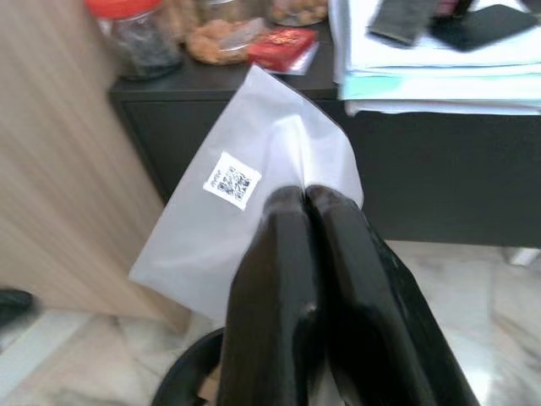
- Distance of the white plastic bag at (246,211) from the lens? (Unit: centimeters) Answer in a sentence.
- The depth of the white plastic bag at (246,211) is 11.0 cm.
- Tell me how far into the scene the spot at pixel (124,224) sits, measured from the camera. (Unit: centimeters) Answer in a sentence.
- Measured from the camera, the spot at pixel (124,224) is 57.2 cm away.
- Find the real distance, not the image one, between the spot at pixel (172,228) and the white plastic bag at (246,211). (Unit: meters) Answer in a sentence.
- In the real scene, the spot at pixel (172,228) and the white plastic bag at (246,211) are separated by 0.028 m, point to point.
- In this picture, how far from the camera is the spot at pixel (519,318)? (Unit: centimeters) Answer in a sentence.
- The estimated depth of the spot at pixel (519,318) from the camera is 76.7 cm.
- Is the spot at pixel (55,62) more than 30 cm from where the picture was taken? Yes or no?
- yes
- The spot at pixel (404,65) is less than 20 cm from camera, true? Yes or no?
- no
